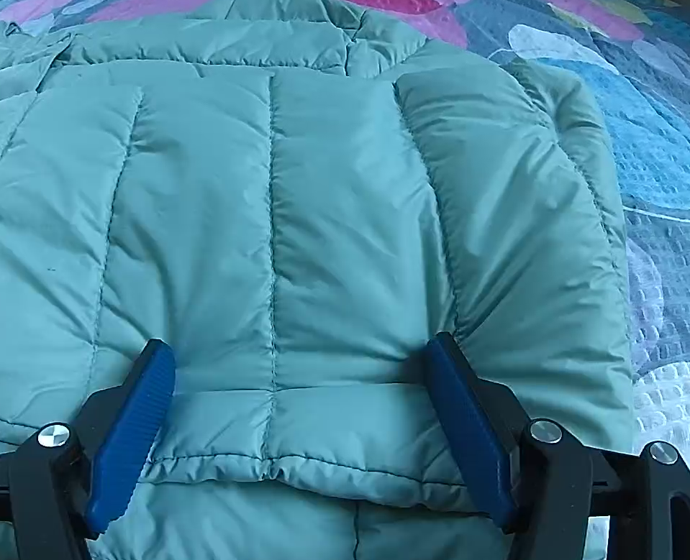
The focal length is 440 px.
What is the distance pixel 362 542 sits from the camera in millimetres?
80

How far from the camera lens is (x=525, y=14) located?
293mm

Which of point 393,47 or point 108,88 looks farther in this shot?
point 393,47

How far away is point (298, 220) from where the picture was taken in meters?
0.123

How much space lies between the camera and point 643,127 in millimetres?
205

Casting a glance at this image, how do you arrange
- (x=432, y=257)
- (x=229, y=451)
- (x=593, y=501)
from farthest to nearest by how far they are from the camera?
(x=432, y=257) → (x=229, y=451) → (x=593, y=501)

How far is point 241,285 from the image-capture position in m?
0.114

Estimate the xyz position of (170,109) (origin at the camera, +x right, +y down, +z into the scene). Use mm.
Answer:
(-68, -66, 153)

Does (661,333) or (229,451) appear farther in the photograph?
(661,333)

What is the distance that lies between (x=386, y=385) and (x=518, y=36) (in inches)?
10.96

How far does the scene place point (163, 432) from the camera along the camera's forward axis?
90 millimetres

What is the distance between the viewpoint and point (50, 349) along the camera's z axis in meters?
0.095

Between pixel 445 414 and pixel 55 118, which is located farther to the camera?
pixel 55 118

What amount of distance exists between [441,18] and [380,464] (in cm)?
29.0

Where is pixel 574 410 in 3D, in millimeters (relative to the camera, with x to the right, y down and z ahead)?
(53, 31, 90)

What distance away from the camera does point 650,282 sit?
13.9 cm

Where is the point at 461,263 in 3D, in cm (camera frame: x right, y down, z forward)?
(3.2, -0.4, 12.0)

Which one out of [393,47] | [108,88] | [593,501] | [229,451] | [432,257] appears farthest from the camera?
[393,47]

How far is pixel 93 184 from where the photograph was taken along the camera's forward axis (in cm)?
12.5

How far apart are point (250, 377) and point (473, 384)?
5.1cm

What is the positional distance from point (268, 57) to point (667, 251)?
204 mm

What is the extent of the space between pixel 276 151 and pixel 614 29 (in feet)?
1.273

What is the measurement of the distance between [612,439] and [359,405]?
0.062 metres
